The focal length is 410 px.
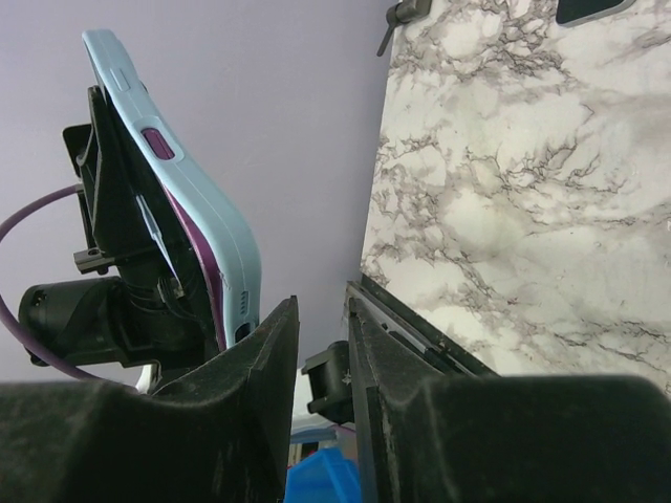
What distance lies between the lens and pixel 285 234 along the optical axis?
719 millimetres

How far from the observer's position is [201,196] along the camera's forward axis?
0.110 m

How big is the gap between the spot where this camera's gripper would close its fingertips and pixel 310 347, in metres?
0.663

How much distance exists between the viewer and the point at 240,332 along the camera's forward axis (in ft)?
0.413

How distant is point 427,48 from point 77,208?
55.4cm

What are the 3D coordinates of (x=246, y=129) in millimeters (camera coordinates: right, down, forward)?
(-147, -201, 657)

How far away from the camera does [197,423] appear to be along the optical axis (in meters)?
0.050

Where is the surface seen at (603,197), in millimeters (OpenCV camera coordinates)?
(202, -44, 311)

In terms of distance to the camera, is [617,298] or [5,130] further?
[5,130]

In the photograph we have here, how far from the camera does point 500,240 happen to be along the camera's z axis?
0.413 metres

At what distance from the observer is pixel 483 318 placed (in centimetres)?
43.1

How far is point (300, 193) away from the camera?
71.0 cm

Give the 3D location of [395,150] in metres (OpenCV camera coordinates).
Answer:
(0.088, -0.161, 0.633)

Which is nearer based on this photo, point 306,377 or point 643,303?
point 643,303

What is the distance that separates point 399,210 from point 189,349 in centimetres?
38.1

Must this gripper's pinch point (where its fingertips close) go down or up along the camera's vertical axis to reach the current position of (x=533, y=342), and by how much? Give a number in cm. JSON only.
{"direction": "down", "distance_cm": 6.0}

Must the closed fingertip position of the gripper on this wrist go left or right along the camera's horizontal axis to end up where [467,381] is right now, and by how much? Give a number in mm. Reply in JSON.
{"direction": "right", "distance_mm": 16}

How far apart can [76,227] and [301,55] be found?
43.9cm

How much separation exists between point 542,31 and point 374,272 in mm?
409

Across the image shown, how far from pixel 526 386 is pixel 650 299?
0.313m

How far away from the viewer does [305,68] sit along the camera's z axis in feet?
2.178

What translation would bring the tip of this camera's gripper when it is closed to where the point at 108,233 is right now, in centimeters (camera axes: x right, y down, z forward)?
(-11.3, -3.1, 6.2)

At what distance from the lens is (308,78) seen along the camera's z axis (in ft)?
2.195

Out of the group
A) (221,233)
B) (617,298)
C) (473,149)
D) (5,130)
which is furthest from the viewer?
(5,130)

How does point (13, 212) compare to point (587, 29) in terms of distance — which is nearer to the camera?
point (587, 29)

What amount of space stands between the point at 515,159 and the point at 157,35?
1.719 ft

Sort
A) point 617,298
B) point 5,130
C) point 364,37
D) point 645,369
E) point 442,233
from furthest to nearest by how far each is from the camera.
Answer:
point 364,37, point 5,130, point 442,233, point 617,298, point 645,369
